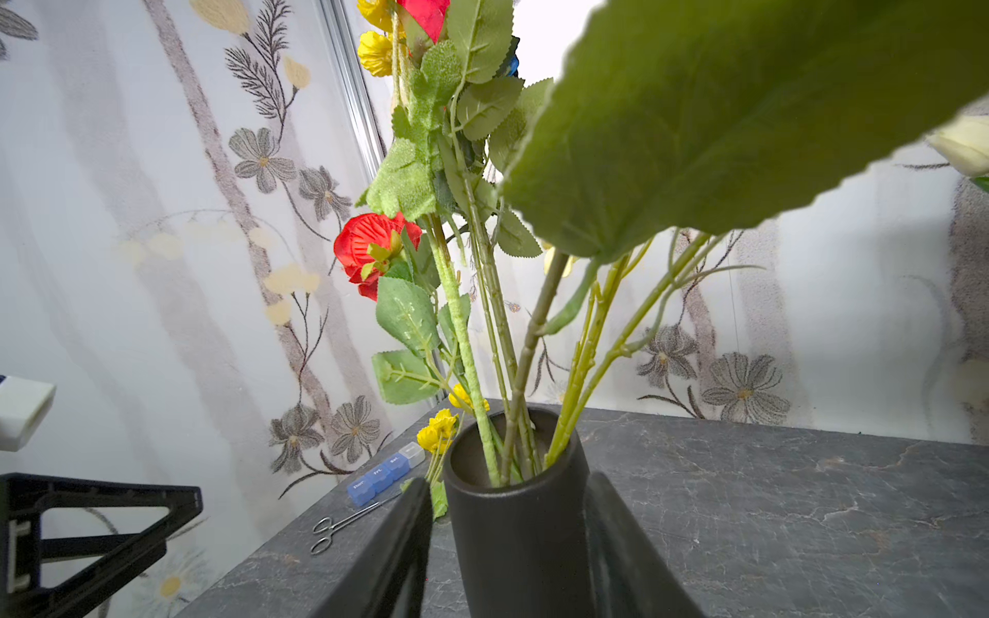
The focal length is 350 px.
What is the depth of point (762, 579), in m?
0.30
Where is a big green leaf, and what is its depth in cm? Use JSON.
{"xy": [407, 382], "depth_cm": 21.6}
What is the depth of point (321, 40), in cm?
67.9
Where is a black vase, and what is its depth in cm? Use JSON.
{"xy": [519, 539], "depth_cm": 15.4}
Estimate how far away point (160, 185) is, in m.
0.48
